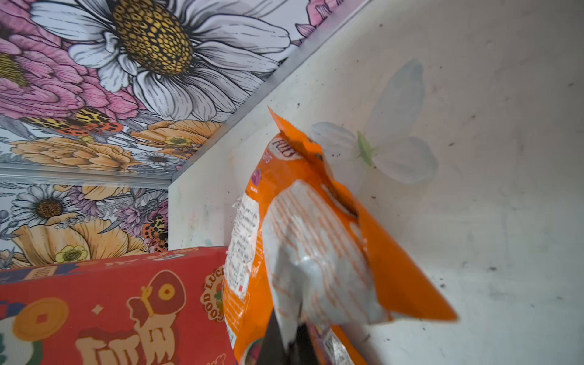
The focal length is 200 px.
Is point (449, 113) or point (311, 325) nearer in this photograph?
point (311, 325)

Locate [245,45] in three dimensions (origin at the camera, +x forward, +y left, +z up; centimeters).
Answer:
(25.4, 5.0, 17.2)

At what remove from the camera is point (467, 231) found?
12.1 cm

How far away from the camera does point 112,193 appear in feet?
2.291

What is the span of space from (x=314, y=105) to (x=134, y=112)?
346mm

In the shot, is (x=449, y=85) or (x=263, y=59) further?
(x=263, y=59)

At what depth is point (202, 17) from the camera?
216 mm

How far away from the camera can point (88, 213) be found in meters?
0.652

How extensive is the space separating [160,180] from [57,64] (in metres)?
0.568

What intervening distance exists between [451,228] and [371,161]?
6.8cm

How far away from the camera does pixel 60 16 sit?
0.669 feet

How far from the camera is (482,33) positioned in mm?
119

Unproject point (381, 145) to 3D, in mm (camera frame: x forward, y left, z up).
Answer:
(161, -75, 35)

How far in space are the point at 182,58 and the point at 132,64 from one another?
6.6 cm

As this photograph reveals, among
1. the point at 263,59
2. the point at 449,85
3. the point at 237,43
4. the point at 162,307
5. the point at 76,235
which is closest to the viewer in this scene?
the point at 449,85

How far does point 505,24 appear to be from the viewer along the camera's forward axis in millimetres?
112

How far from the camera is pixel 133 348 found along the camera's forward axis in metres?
0.178
